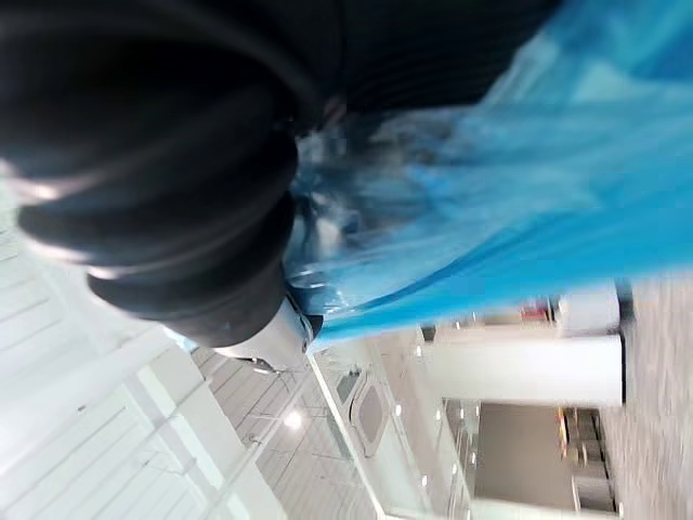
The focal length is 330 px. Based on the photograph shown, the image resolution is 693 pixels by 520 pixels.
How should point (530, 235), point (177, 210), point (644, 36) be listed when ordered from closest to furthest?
point (177, 210) → point (644, 36) → point (530, 235)

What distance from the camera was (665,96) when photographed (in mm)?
90

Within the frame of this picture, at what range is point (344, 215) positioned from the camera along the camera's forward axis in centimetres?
10.9

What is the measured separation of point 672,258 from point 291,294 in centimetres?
14.2

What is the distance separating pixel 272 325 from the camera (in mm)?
104

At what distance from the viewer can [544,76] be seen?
0.293 ft

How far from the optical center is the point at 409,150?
3.83 inches

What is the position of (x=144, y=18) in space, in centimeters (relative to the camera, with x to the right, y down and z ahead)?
(-2.3, -3.0, 3.9)

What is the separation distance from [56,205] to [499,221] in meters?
0.116

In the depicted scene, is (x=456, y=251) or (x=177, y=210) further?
(x=456, y=251)

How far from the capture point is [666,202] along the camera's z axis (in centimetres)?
15.3

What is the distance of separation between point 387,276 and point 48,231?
0.102 metres

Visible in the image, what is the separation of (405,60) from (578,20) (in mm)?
44

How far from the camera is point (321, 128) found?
0.284 ft

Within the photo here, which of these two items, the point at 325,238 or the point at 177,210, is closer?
the point at 177,210

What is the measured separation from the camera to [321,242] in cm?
12.2

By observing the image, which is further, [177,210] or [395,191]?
[395,191]

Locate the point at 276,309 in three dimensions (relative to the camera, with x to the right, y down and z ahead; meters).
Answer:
(-0.019, 0.012, 0.101)

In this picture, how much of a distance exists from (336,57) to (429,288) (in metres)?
0.097

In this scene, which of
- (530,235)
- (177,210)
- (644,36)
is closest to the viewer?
(177,210)

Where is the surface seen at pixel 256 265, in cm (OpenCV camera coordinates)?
(-1.9, -0.1, 7.5)

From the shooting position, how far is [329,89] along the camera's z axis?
69 mm

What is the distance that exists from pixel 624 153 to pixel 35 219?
15.3 centimetres
